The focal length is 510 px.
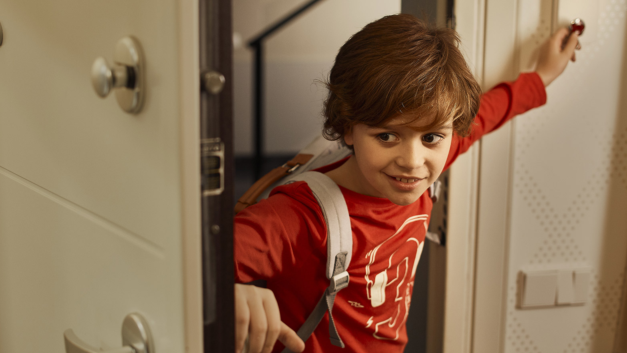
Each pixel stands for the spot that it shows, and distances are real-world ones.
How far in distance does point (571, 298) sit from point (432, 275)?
0.38m

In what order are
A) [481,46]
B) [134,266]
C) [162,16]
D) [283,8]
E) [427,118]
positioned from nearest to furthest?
1. [162,16]
2. [134,266]
3. [427,118]
4. [481,46]
5. [283,8]

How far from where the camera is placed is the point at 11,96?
777mm

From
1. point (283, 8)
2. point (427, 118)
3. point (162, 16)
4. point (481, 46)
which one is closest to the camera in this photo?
point (162, 16)

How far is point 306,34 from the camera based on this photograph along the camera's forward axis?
445 centimetres

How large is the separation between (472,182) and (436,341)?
436 millimetres

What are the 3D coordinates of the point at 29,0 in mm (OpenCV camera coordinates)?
(-381, -237, 687)

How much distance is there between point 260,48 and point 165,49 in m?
2.71

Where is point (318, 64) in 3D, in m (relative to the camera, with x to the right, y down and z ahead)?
(0.05, -1.01, 4.52)

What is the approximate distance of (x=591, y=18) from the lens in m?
1.20

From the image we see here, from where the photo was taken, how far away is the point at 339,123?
3.04 ft

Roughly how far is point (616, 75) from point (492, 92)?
0.37 metres

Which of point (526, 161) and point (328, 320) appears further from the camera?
point (526, 161)

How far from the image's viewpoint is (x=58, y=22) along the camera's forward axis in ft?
2.05

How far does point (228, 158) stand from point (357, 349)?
0.66 meters

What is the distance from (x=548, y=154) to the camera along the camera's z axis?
1.27 meters

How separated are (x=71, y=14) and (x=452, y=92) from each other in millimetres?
580

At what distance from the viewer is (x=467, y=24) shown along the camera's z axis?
45.9 inches

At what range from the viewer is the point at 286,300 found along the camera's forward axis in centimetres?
98

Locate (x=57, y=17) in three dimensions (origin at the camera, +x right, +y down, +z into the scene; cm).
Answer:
(-31, -20, 63)

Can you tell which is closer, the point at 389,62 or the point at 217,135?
the point at 217,135

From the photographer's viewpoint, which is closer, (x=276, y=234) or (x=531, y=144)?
(x=276, y=234)

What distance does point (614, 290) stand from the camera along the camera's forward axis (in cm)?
136
